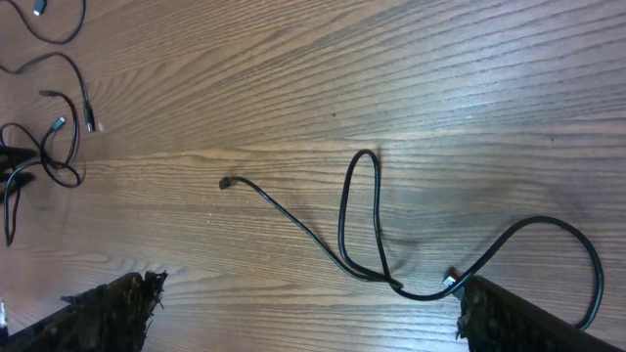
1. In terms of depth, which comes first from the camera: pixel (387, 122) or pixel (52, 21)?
pixel (387, 122)
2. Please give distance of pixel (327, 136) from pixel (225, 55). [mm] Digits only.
160
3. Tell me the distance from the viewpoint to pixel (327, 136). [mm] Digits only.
326
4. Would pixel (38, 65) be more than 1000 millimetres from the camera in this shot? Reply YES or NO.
NO
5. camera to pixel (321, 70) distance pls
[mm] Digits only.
320
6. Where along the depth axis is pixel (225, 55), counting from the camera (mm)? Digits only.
369
